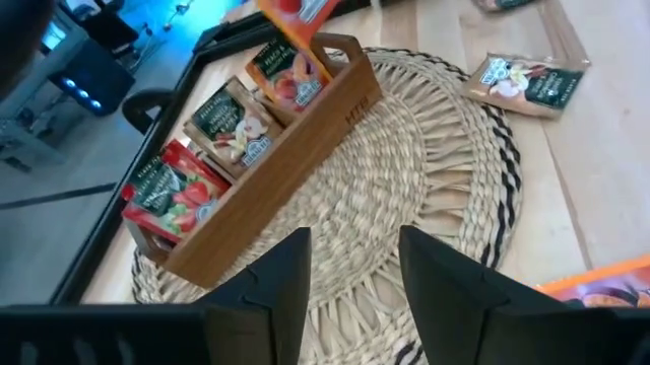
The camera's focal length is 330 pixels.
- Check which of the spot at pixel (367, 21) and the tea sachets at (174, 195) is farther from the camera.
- The spot at pixel (367, 21)
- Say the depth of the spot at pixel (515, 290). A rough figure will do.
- 63 millimeters
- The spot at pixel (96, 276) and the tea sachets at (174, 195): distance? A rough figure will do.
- 173 millimeters
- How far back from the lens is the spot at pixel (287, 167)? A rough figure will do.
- 280 millimeters
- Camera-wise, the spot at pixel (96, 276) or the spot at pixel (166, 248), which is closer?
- The spot at pixel (166, 248)
